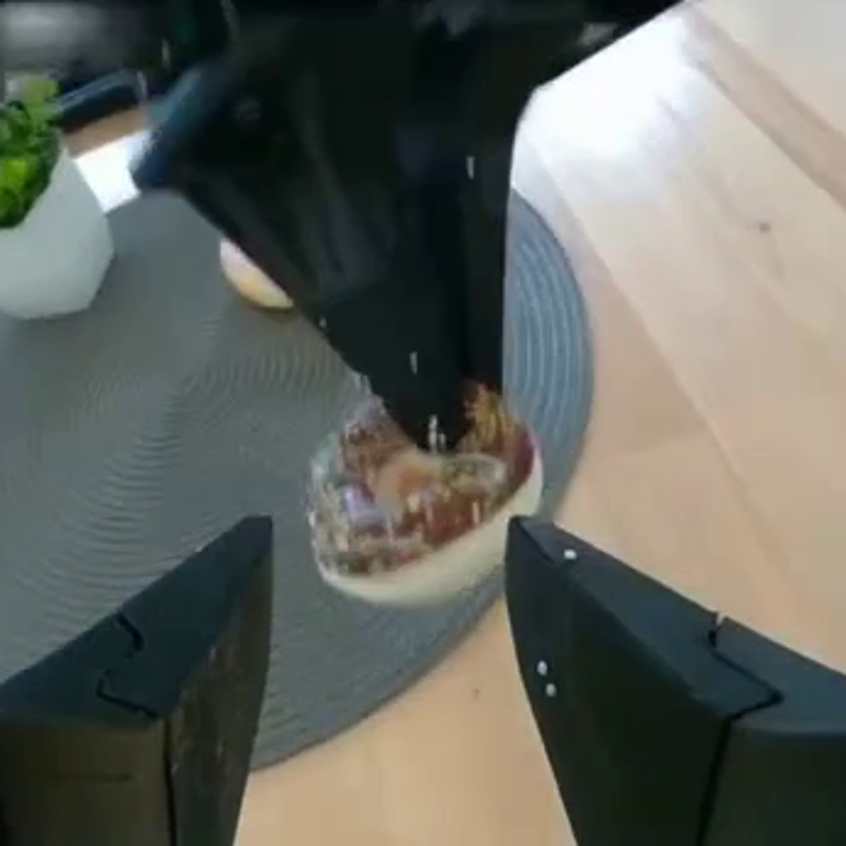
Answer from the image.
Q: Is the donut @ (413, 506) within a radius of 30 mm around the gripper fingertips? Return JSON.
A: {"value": false}
